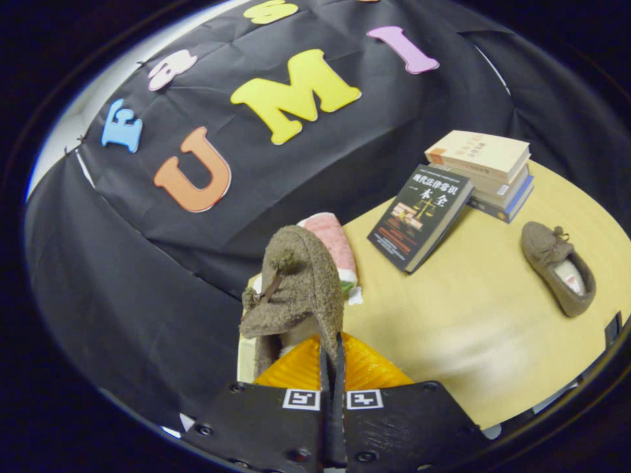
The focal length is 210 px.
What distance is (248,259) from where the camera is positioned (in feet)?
3.05

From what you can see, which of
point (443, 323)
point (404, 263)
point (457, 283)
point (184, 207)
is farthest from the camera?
point (184, 207)

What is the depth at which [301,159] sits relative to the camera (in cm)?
68.7

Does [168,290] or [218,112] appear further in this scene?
[168,290]

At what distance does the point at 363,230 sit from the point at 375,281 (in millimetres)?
226

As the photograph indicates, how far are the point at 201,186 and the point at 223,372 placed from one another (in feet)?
3.20

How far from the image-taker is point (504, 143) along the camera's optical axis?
1.050ft

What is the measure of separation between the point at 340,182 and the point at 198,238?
668 millimetres

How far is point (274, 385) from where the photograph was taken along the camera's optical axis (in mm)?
73

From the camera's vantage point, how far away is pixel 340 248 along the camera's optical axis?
50.5 centimetres

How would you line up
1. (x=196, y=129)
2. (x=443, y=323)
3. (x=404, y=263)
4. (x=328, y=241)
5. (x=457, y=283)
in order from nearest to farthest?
(x=443, y=323) < (x=457, y=283) < (x=404, y=263) < (x=328, y=241) < (x=196, y=129)

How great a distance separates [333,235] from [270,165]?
38.3 centimetres

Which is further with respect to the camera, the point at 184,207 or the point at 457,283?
the point at 184,207

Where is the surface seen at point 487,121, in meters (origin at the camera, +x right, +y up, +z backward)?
(0.726, 0.597, -0.547)

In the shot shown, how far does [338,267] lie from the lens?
45.9 centimetres

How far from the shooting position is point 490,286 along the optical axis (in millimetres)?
286

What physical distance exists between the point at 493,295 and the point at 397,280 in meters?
0.23

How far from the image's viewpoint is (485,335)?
22.9cm

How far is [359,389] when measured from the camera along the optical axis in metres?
0.07

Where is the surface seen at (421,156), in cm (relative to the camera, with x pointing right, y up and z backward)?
(39.3, 35.4, -67.9)

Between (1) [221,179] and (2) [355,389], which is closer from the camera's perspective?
(2) [355,389]

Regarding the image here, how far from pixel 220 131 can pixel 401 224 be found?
69.9cm

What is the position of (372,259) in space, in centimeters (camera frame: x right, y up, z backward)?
(15.3, -7.1, -55.8)
